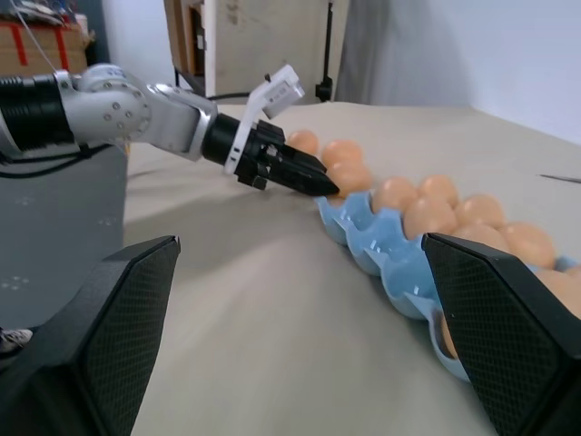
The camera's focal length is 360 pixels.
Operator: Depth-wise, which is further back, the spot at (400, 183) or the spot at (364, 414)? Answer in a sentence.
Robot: Of the spot at (400, 183) and the spot at (364, 414), the more distant from the viewpoint is the spot at (400, 183).
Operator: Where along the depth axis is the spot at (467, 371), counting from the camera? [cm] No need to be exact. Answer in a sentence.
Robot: The spot at (467, 371) lies at roughly 8 centimeters from the camera.
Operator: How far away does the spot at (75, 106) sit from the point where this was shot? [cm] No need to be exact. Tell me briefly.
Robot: The depth at the spot at (75, 106) is 29 centimeters.
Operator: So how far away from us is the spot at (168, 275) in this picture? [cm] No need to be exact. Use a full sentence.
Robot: The distance between the camera and the spot at (168, 275) comes out to 9 centimeters.
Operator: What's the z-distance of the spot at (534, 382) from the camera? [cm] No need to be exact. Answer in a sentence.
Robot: From the look of it, the spot at (534, 382) is 6 centimeters from the camera.
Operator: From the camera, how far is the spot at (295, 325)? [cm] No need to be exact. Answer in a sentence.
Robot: Relative to the camera, the spot at (295, 325) sits at a depth of 23 centimeters.
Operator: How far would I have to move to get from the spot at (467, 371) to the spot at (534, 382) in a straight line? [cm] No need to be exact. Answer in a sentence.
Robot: As the crow flies, the spot at (467, 371) to the spot at (534, 382) is 2 centimeters.
